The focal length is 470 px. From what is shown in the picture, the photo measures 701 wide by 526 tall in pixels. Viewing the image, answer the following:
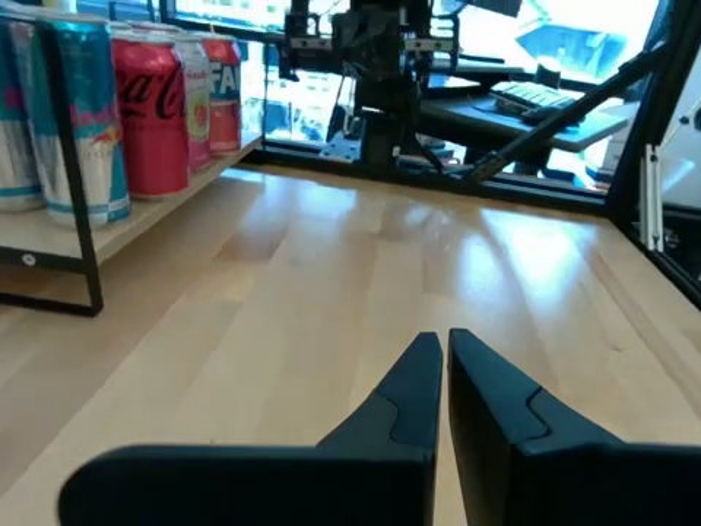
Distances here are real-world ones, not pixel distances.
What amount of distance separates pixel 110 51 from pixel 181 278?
0.556 ft

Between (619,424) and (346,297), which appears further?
(346,297)

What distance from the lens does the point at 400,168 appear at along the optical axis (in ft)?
2.24

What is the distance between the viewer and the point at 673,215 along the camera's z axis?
0.67m

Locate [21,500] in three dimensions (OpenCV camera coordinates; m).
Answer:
(-0.145, 0.105, 0.219)

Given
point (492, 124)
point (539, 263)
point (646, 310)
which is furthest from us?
point (492, 124)

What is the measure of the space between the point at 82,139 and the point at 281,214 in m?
0.24

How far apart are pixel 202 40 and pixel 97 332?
11.69 inches

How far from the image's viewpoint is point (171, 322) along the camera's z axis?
0.34 meters

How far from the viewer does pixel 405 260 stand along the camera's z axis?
0.47 m

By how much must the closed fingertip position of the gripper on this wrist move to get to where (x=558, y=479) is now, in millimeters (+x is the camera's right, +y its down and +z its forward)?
(1, 1, -65)

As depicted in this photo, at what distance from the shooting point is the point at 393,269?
0.45 metres

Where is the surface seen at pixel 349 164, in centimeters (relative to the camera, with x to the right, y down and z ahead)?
(0.1, -14.1, 68.4)

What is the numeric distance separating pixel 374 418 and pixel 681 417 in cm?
33.9

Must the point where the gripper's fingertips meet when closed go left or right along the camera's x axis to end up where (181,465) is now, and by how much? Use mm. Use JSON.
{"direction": "left", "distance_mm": 32}

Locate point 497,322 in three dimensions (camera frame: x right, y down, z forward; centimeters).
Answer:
(12.4, 5.0, 38.8)

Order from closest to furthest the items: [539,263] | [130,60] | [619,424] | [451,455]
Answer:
1. [451,455]
2. [619,424]
3. [130,60]
4. [539,263]

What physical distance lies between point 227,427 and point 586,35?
3601 millimetres

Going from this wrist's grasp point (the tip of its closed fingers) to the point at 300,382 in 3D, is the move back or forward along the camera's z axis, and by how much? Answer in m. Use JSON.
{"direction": "forward", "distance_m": 0.194}

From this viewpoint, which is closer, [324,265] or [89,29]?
[89,29]

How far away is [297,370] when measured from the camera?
31.2 cm

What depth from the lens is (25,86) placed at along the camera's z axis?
0.31 m

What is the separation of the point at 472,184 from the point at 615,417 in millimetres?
433

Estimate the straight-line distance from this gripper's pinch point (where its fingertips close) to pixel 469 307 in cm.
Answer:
30.7

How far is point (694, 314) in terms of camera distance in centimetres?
43.7

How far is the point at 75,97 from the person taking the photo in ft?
1.00

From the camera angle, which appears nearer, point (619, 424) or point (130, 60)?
point (619, 424)
